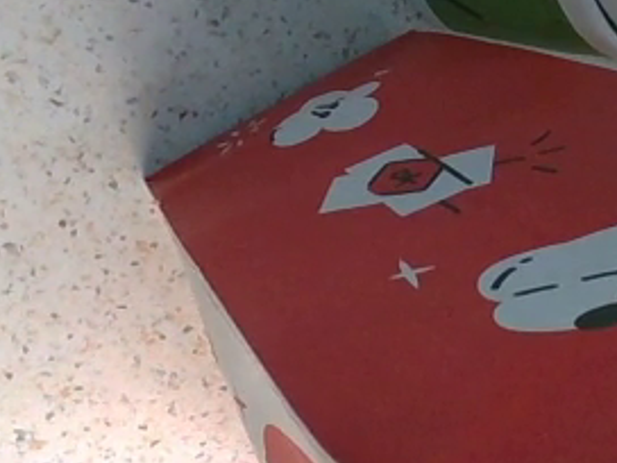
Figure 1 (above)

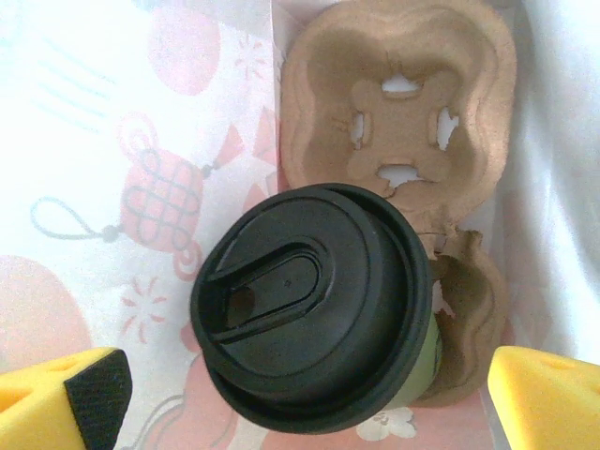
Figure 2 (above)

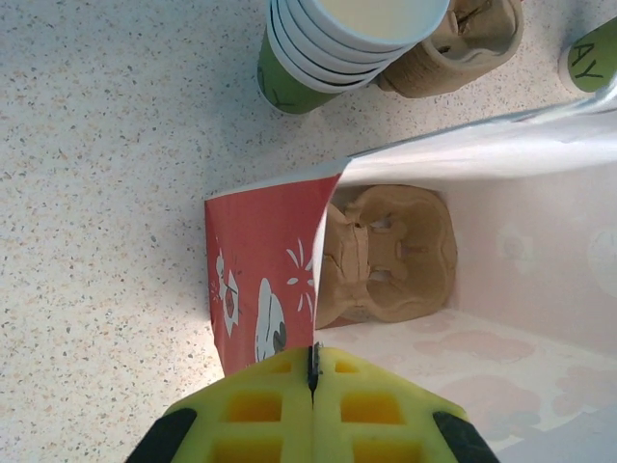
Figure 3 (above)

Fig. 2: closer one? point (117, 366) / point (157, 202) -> point (117, 366)
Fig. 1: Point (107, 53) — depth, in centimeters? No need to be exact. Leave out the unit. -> 29
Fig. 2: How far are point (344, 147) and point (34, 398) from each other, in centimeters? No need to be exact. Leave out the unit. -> 18
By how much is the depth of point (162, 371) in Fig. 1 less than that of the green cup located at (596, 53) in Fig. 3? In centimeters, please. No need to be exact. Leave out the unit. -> 10
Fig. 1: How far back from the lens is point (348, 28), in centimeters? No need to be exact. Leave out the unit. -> 32
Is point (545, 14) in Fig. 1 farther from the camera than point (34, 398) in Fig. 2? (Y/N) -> Y
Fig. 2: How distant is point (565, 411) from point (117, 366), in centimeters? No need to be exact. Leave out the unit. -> 10
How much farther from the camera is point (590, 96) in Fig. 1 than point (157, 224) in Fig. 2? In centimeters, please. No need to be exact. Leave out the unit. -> 3
